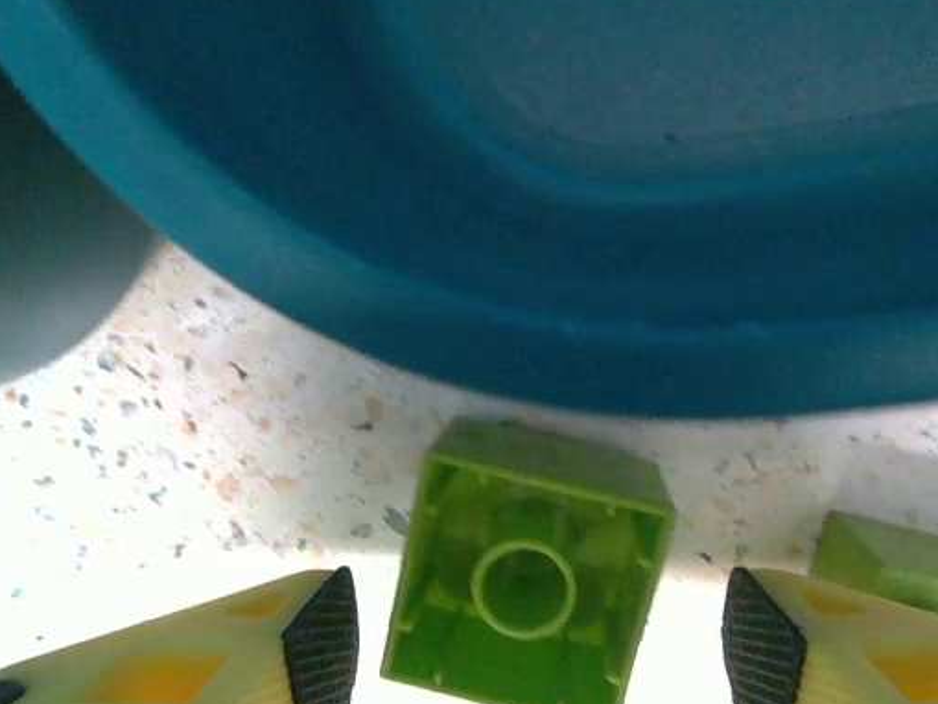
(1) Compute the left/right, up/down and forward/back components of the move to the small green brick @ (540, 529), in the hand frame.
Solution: right 0 millimeters, up 9 millimeters, forward 4 millimeters
